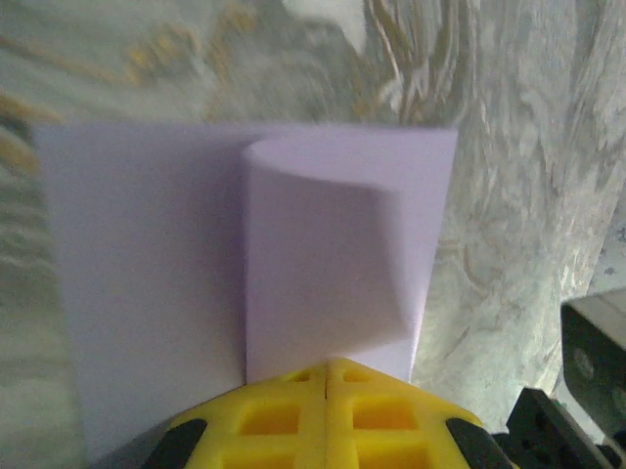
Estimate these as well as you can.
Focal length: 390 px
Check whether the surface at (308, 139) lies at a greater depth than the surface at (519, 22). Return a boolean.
false
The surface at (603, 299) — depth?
0.123 m
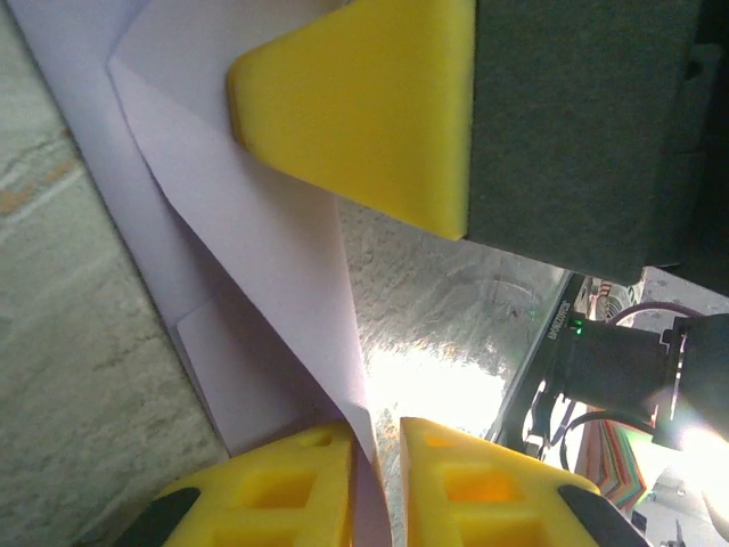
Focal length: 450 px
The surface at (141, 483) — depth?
0.073 m
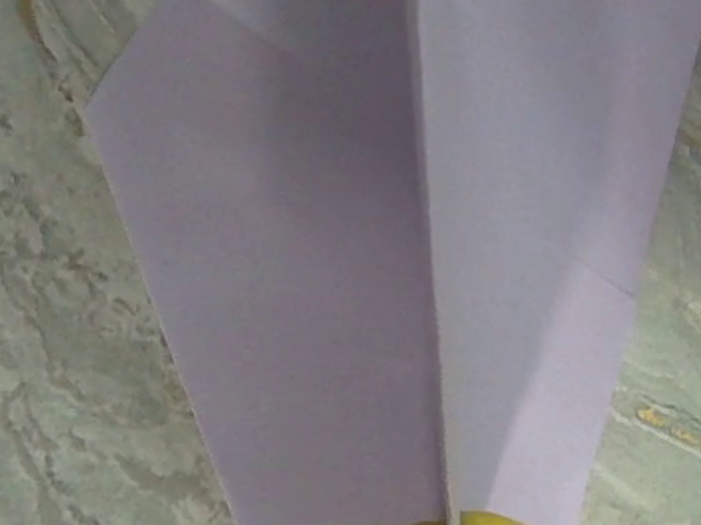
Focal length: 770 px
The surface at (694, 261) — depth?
0.126 m
